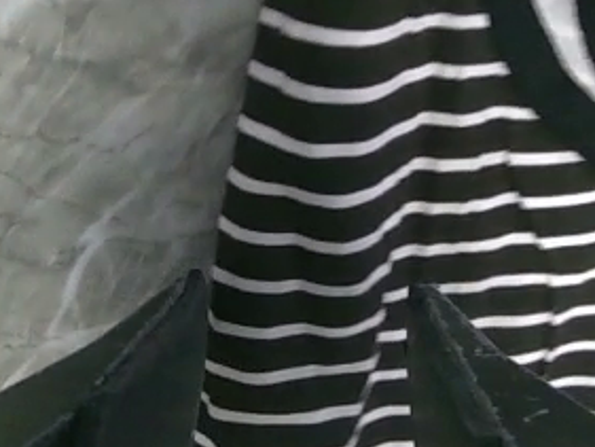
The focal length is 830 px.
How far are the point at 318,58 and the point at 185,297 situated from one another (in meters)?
0.048

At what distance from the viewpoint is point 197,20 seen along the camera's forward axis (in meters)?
0.143

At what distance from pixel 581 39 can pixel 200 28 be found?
82mm

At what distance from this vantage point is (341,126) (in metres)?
0.153

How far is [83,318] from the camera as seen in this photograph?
0.159 m

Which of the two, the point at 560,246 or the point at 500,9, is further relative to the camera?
the point at 560,246

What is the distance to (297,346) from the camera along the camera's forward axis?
173 millimetres

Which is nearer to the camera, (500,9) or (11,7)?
(11,7)

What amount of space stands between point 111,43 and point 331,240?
0.183 ft

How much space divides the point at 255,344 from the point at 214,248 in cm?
2.2

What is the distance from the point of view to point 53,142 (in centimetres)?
14.4

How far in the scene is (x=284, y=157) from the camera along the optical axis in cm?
15.4

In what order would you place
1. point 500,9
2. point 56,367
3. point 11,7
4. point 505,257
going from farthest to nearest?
point 505,257
point 500,9
point 11,7
point 56,367

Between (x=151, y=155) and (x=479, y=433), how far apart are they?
8.8cm

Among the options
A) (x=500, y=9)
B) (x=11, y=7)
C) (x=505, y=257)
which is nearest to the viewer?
(x=11, y=7)

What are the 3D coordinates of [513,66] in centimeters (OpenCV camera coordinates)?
(4.4, -3.2, 16.7)

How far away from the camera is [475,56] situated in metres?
0.163

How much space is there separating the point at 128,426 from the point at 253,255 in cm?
6.7

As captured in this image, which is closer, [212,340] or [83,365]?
[83,365]

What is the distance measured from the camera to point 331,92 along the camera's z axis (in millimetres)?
150

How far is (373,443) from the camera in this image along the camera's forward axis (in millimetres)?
198

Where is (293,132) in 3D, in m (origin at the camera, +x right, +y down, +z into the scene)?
(-0.001, -0.017, 0.152)

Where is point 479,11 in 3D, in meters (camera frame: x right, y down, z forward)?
(0.036, -0.041, 0.159)
